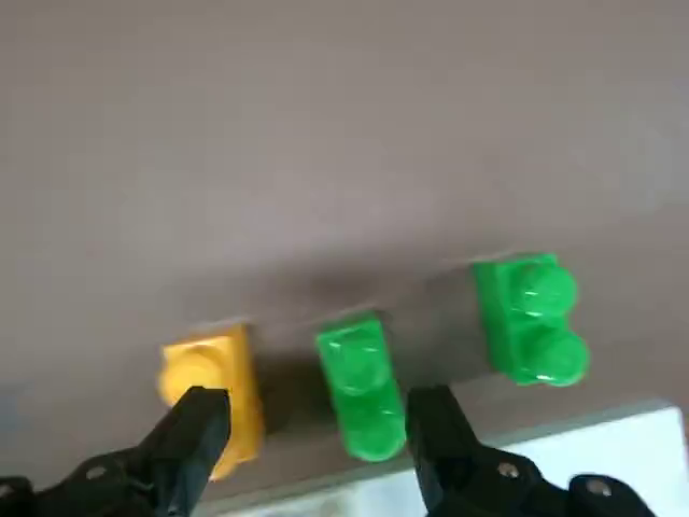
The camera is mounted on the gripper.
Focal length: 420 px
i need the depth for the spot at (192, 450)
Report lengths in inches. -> 4.0 in
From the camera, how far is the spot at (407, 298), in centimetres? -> 23.9 cm
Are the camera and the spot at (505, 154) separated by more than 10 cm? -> yes
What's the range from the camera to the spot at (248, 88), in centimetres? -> 23.0 cm
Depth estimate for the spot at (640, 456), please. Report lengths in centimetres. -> 23.7 cm
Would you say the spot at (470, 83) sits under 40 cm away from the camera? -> yes
